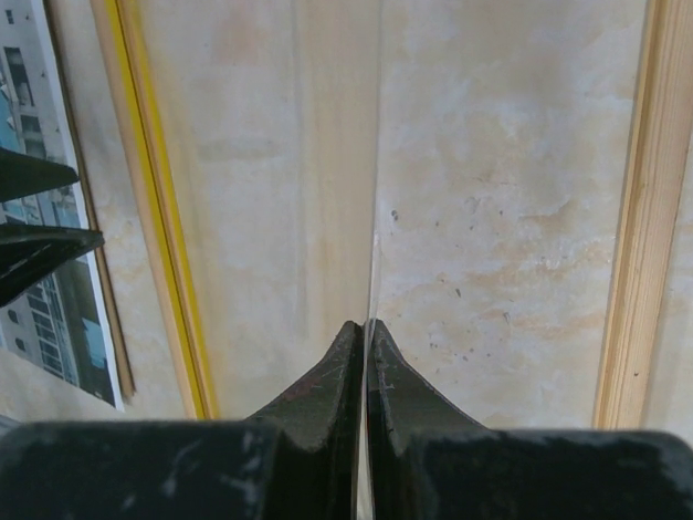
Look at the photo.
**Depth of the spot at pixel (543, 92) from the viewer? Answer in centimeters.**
21.3 cm

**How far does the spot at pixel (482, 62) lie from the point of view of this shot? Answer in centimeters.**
22.2 cm

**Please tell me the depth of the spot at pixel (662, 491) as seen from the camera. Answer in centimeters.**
2.9 cm

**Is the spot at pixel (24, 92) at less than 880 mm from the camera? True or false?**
True

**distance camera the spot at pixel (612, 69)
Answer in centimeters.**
19.6 cm

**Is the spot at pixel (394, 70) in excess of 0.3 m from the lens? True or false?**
False

